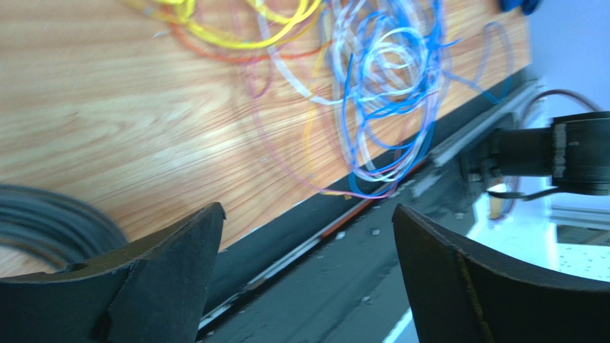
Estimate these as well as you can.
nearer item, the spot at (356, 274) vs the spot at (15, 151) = spot at (15, 151)
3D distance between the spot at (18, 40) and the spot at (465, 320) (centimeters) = 18.3
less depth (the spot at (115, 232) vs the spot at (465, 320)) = spot at (465, 320)
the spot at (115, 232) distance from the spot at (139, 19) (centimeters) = 10.0
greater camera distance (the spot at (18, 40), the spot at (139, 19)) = spot at (139, 19)
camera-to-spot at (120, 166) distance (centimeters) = 14.3
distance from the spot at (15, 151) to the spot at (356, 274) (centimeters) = 22.1
